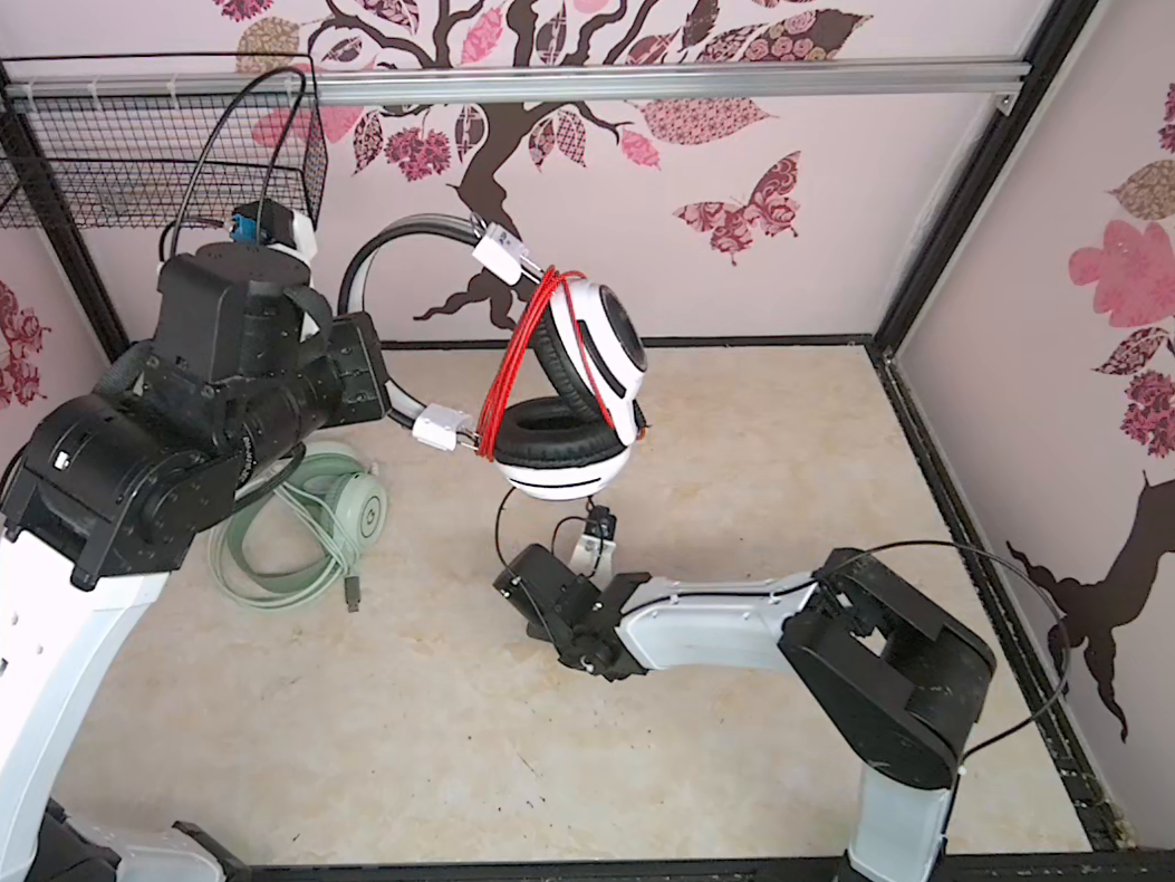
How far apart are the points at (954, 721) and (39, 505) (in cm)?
52.2
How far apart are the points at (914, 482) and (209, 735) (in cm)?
93.0
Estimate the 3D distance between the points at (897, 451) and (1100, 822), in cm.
46.8
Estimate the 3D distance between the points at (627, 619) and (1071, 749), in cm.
63.4
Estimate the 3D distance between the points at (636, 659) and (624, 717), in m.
0.241
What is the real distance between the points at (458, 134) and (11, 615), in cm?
81.6
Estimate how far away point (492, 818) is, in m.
0.819
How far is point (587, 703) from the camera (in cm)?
88.8
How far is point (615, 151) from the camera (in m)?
1.042
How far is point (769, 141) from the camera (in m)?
1.037
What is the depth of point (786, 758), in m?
0.854
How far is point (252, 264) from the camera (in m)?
0.405
